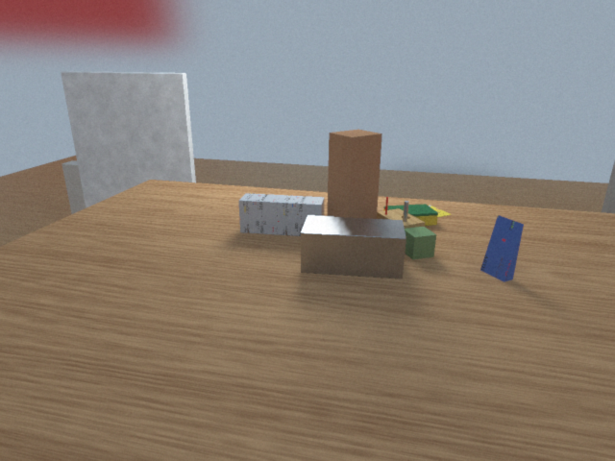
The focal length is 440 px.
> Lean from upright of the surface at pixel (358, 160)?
0 deg
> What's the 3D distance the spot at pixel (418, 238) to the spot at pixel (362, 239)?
14.1 cm
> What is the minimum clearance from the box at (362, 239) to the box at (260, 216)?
8.0 cm
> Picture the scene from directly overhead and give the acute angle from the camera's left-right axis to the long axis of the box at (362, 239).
8 deg
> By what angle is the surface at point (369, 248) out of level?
90 deg
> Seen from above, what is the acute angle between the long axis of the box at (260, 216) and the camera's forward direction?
81 deg
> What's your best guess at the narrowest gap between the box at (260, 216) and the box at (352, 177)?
1.0 cm
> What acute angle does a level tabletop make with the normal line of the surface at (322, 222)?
90 deg
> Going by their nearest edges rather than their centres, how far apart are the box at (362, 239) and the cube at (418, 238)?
2.0 cm
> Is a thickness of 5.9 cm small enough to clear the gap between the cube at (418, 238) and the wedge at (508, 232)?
yes
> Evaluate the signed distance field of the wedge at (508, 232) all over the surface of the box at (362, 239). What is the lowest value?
14.4 cm
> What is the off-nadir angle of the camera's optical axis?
69 deg
